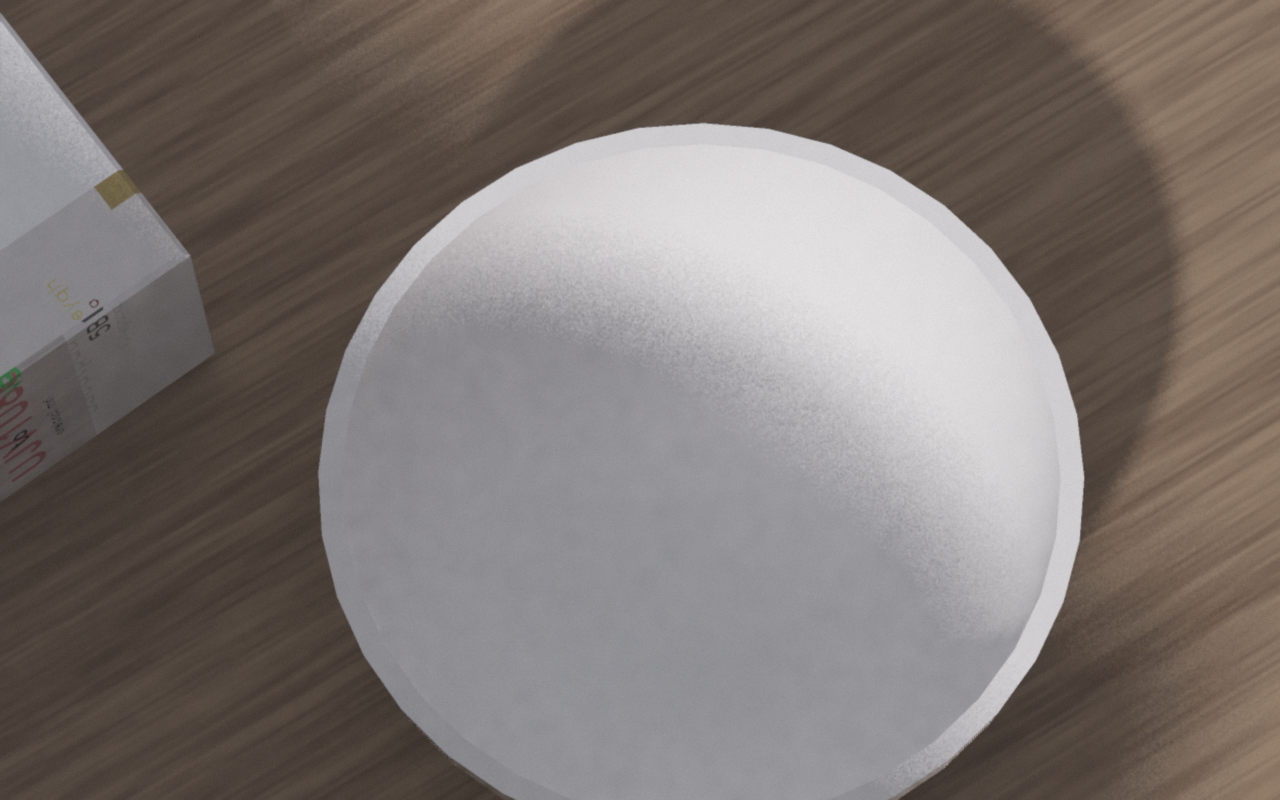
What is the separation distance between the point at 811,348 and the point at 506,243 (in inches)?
1.77

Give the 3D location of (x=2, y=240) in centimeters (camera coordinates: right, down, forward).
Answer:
(-8.3, -2.1, 65.9)

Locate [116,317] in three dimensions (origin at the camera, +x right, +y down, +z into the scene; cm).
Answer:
(-6.8, -1.1, 65.9)

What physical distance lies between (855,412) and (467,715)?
0.230 ft

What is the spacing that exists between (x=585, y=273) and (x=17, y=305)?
0.078m

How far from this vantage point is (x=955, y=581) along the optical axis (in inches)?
26.38

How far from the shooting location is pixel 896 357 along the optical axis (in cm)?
67.9

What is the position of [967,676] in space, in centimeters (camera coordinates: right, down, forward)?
(4.3, 3.6, 65.7)

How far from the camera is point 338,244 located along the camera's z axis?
0.698 m

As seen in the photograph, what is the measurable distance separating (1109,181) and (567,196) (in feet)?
0.263

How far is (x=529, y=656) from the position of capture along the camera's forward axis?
26.45 inches

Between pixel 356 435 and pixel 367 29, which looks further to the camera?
pixel 367 29

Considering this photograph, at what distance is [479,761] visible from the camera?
637 mm

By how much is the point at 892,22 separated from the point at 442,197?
68 mm

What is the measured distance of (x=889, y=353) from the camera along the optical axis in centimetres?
68.0

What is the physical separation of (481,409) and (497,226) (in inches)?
1.05

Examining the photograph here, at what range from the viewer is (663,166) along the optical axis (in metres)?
0.671

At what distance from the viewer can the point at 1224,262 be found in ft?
2.282

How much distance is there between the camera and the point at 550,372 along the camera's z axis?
68.3 cm
